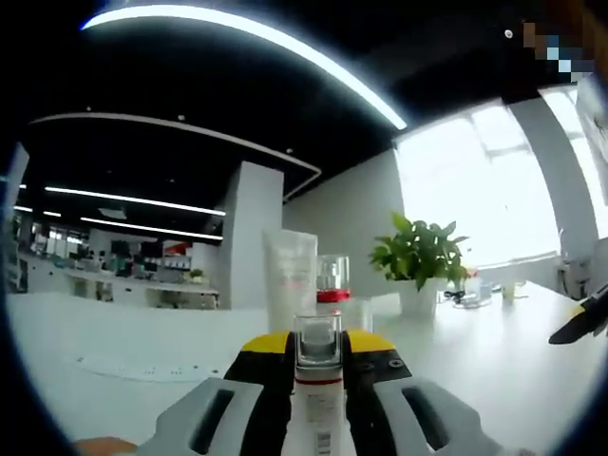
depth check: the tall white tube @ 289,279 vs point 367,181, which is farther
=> Looks like point 367,181.
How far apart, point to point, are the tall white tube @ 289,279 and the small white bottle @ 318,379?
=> Around 0.3 ft.
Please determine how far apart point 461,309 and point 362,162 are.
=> Around 8.0 ft.
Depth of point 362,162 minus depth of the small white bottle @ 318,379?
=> I'd say 8.2 ft.
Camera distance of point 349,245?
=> Roughly 8.6 ft from the viewpoint.
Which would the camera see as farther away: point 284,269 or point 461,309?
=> Point 461,309 is further away.
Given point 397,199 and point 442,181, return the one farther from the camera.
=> The farther one is point 397,199.
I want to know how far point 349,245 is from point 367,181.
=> My estimate is 2.9 ft.
